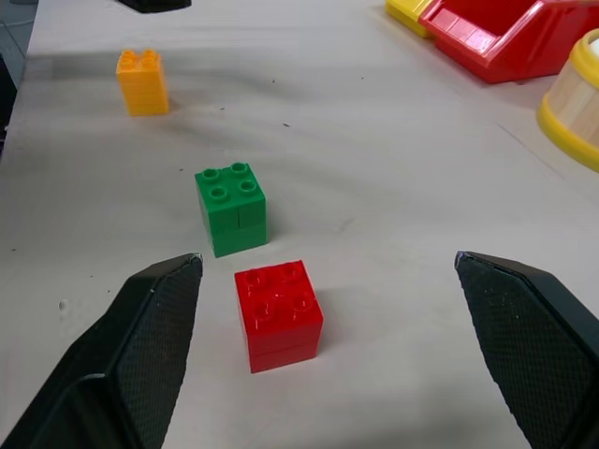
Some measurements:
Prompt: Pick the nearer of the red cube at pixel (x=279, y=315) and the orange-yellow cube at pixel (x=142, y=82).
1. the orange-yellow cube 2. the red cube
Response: 2

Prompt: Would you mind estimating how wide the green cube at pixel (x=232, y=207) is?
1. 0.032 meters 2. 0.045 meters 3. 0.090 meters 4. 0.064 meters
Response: 1

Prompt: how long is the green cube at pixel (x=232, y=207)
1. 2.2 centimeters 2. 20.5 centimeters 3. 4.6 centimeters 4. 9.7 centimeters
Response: 3

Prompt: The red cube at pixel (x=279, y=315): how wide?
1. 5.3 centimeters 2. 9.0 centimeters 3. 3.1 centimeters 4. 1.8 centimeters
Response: 3

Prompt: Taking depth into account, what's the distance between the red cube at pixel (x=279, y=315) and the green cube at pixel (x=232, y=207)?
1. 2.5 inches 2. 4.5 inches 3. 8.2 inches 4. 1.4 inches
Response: 1

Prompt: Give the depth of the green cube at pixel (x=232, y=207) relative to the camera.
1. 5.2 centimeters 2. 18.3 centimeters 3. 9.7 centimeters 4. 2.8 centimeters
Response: 2

